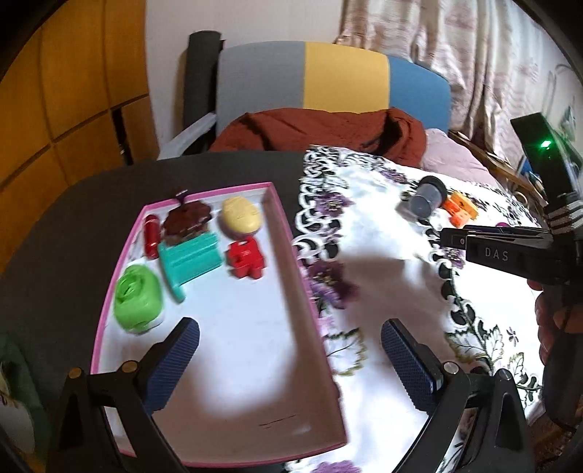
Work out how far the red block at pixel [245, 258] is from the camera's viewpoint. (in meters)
0.22 m
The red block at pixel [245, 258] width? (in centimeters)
3 cm
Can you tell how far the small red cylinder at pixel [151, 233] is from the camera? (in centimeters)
24 cm
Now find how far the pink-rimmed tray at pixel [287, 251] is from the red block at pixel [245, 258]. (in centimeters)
4 cm
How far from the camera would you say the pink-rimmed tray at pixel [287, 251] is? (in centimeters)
22 cm
